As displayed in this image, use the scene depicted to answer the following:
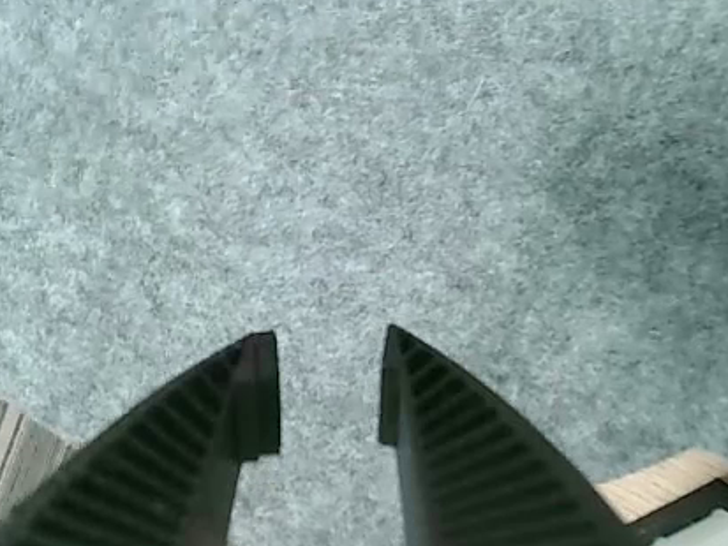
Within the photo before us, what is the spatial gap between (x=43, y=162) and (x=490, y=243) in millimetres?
140

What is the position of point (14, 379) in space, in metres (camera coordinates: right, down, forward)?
(-0.115, 0.035, 0.260)

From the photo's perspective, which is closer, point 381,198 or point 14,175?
point 381,198

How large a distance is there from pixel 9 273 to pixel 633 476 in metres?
0.194

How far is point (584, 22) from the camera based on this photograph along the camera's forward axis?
0.196 meters

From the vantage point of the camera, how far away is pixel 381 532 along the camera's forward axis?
0.769 ft

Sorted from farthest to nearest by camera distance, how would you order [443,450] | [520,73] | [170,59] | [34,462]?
[34,462], [170,59], [520,73], [443,450]

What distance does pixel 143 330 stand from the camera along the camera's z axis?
24.4 centimetres

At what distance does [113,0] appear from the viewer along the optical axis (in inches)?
8.99

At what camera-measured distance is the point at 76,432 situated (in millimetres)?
256

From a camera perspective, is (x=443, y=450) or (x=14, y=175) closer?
(x=443, y=450)

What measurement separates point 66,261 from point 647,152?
172 millimetres

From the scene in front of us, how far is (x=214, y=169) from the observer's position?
0.229m

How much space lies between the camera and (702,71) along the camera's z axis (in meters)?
0.191

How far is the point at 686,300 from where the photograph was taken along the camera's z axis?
19.9cm

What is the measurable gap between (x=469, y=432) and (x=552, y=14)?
0.129 metres

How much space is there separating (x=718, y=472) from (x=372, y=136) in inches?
4.77

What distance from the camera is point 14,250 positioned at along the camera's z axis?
0.251m

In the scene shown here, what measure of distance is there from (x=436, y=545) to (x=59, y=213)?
193 millimetres

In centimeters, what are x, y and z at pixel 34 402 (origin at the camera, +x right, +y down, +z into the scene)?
(-10.8, 4.2, 25.9)

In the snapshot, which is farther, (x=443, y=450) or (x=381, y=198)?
(x=381, y=198)

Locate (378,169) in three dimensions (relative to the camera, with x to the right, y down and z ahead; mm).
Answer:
(4, -28, 216)

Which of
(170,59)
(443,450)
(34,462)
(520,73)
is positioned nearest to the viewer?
(443,450)
